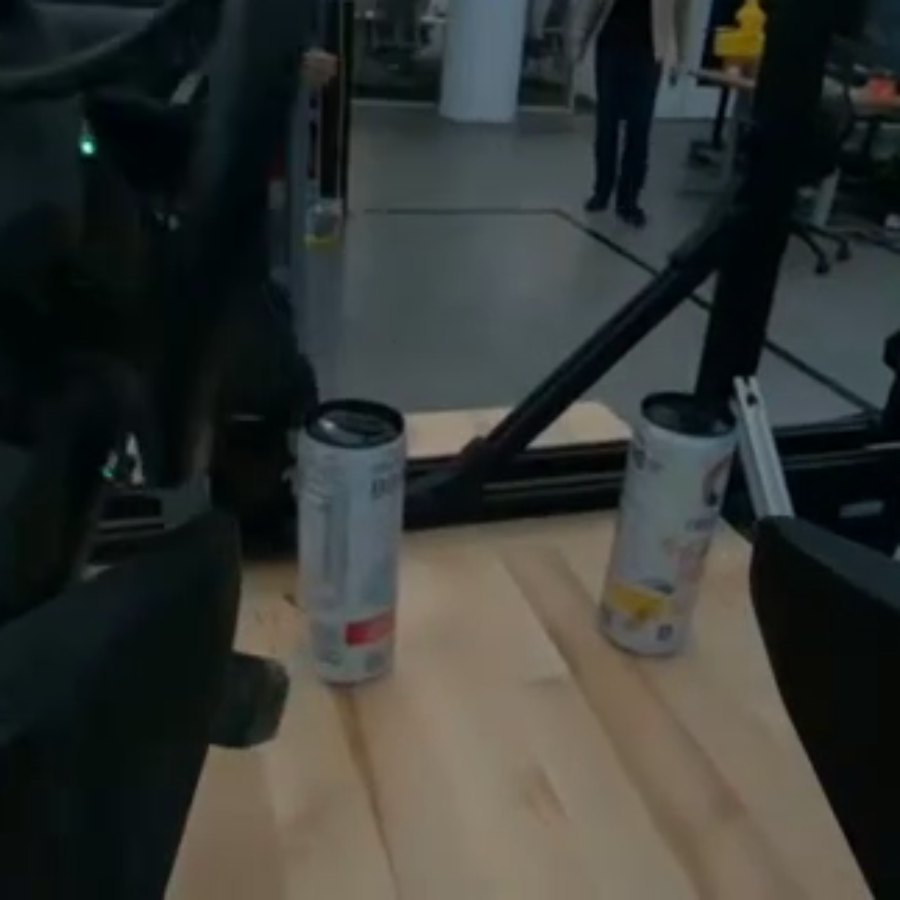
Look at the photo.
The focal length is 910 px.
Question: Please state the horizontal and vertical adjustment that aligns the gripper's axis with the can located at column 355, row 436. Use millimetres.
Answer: Left by 54 mm, then down by 116 mm

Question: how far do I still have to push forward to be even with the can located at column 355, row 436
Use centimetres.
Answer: ~33.3 cm

